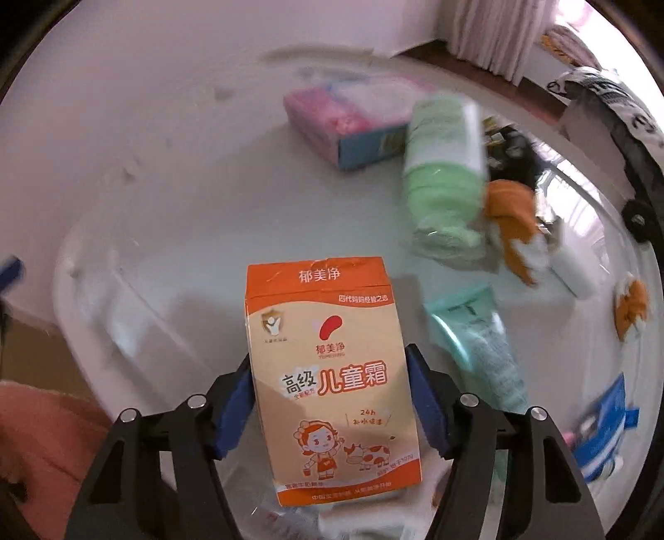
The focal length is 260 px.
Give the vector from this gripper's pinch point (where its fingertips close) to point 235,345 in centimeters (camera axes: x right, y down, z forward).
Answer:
(-5.7, -0.5, 0.5)

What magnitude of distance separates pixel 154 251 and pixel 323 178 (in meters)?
0.139

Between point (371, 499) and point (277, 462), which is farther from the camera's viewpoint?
point (371, 499)

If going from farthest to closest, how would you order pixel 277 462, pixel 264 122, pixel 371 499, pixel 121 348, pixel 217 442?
pixel 264 122, pixel 121 348, pixel 371 499, pixel 277 462, pixel 217 442

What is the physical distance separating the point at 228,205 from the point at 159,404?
14.5 centimetres

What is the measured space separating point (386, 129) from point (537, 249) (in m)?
0.122

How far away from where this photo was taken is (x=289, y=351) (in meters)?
0.095

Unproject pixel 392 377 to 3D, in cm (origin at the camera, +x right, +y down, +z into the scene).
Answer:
(2.3, 3.6, 9.7)

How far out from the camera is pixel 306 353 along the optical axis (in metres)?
0.095

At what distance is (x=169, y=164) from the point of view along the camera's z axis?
0.190m

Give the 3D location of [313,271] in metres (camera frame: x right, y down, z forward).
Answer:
(-0.009, -0.007, 0.107)

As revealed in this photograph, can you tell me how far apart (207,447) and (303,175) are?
175 millimetres

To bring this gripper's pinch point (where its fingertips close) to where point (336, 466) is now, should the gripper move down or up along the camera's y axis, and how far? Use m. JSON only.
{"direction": "down", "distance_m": 0.032}

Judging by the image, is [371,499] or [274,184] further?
[274,184]

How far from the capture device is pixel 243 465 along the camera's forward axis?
0.365 ft

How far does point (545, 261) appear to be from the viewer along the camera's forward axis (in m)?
0.119

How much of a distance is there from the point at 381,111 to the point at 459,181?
0.302 feet

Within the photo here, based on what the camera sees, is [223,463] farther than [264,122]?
No

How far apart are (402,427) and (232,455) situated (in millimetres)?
96

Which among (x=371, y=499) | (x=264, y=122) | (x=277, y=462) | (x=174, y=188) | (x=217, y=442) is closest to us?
(x=217, y=442)

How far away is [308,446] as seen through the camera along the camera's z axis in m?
0.083

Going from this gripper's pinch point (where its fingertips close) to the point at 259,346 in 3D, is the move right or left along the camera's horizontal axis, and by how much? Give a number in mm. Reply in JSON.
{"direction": "left", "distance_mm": 31}

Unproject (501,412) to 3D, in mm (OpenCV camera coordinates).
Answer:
(57, 43, 67)

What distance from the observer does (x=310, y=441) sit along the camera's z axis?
0.084m

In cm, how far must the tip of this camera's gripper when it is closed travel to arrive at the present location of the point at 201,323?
8.4

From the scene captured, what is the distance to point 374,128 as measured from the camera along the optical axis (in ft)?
0.468

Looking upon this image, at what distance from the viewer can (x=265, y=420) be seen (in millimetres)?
86
